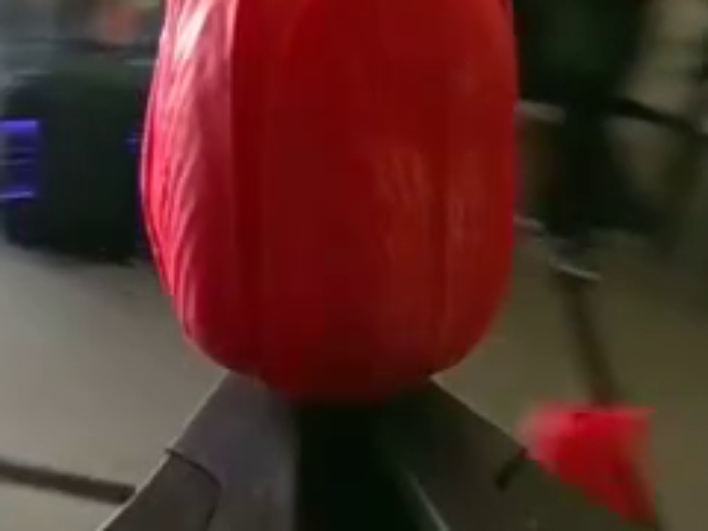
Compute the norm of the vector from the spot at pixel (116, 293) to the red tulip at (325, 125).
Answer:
2.80 meters
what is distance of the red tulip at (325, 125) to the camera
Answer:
0.08 meters
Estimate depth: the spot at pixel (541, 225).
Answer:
3.79 meters
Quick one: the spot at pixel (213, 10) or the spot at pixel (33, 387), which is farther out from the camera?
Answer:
the spot at pixel (33, 387)
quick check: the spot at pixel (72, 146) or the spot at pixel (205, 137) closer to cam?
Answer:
the spot at pixel (205, 137)
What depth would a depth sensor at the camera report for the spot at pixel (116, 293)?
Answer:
2.79 meters
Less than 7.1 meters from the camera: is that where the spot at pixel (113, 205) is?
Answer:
yes
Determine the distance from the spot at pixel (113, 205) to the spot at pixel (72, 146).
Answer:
0.22 meters
